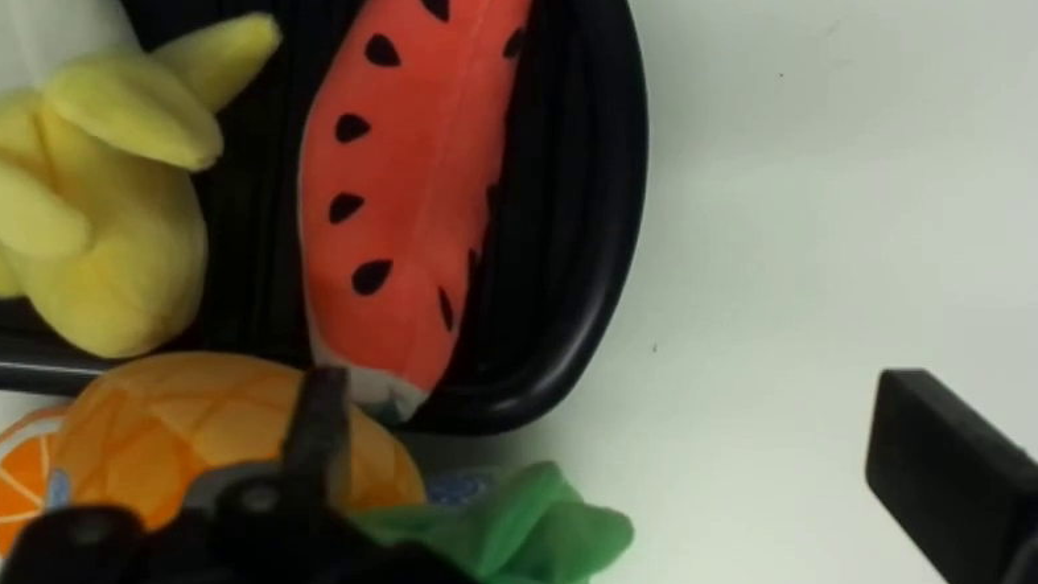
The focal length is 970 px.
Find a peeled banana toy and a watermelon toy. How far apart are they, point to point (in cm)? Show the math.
Peeled banana toy: pixel (82, 130), depth ≈ 25.5 cm
Watermelon toy: pixel (399, 169), depth ≈ 24.9 cm
Offset in the image plane ≈ 8.4 cm
Depth offset = 25.5 - 24.9 = 0.6 cm
Distance = sqrt(offset in the image plane^2 + depth offset^2) = sqrt(8.4^2 + 0.6^2) = 8.4 cm
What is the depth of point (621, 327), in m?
0.30
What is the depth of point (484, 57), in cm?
25.2
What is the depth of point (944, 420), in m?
0.14
